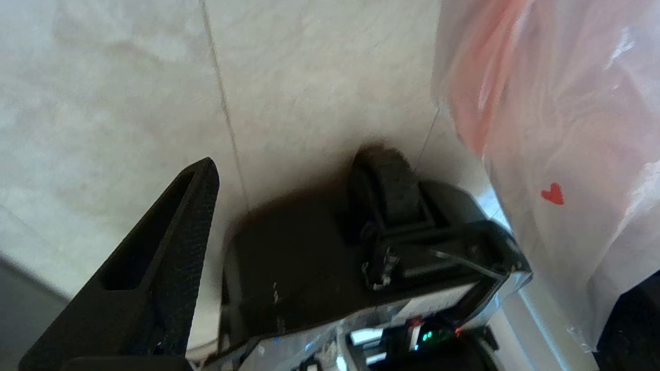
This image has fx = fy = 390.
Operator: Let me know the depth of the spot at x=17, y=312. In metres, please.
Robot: 0.643
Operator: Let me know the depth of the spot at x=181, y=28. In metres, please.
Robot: 0.378
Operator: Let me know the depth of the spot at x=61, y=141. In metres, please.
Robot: 0.449
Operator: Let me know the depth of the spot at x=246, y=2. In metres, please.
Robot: 0.373
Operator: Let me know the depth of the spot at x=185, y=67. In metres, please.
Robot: 0.413
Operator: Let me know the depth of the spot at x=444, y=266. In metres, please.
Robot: 0.456
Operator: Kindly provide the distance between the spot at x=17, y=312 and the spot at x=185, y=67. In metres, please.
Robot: 0.542
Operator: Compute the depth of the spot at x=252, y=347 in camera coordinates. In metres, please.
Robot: 0.506
